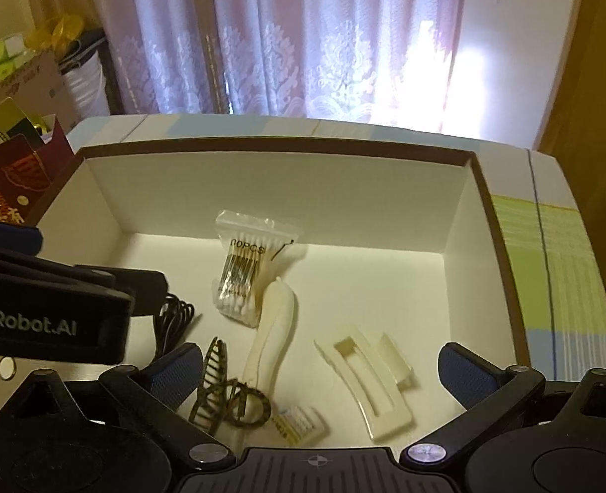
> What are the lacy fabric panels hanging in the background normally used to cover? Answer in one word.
Windows
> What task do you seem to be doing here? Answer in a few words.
Sorting small items in a box
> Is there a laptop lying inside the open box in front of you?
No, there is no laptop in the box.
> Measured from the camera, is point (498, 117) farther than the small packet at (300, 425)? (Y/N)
Y
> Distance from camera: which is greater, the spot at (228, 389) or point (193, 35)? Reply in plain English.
Of the spot at (228, 389) and point (193, 35), the one with the larger depth is point (193, 35).
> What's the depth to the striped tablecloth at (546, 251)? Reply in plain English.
Along the camera's viewing axis, the striped tablecloth at (546, 251) is 32.5 cm out.
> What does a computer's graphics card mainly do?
It processes and renders the images shown on the screen.
